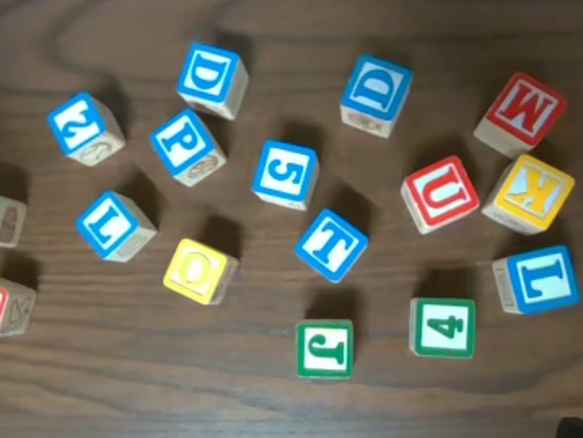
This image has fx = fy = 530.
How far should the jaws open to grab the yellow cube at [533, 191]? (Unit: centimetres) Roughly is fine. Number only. 3
